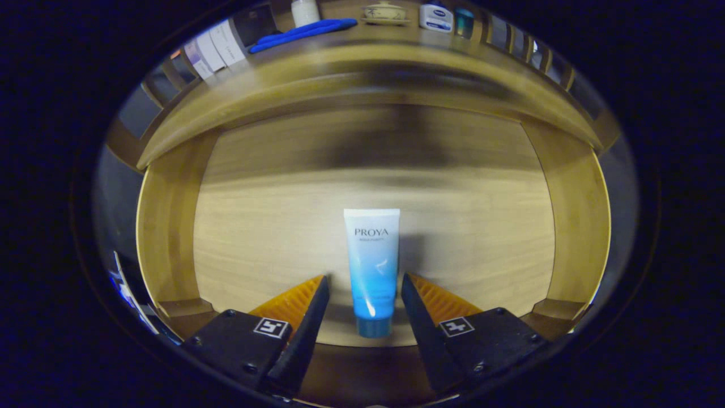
The surface at (385, 195) appears at a camera distance of 6 in.
The picture puts the surface at (493, 192) at a depth of 6 in.
In this image, the depth of the surface at (382, 201) is roughly 6 in.
The estimated depth of the surface at (461, 228) from the camera is 6 in.
From the lens, the surface at (446, 295) is about 4 in away.
